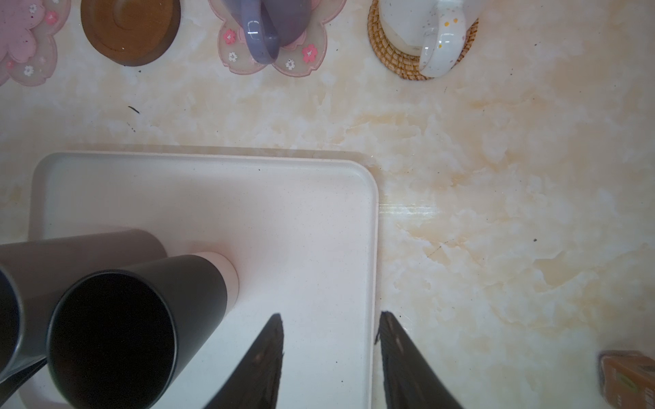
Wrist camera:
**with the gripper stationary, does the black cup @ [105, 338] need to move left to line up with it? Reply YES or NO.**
NO.

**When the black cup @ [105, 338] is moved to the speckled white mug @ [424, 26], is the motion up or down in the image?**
up

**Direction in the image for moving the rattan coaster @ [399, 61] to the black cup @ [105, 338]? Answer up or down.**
down

